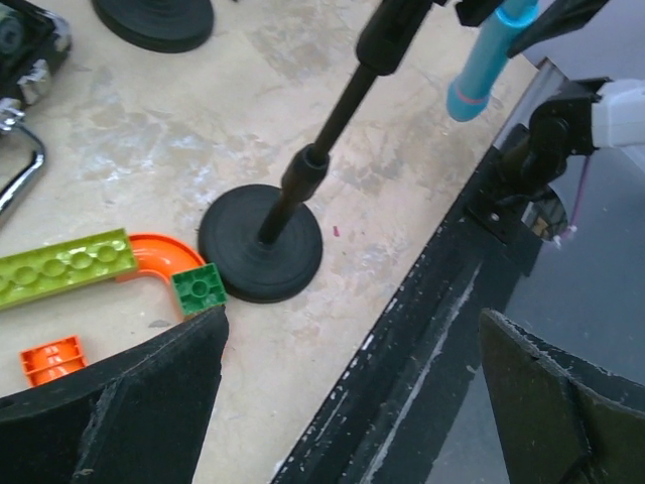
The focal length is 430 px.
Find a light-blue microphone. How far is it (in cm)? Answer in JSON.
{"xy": [477, 93], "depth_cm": 41.0}
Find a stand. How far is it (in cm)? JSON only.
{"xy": [260, 232], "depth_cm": 36.7}
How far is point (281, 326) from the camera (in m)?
0.370
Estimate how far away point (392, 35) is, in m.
0.172
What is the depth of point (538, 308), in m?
0.504
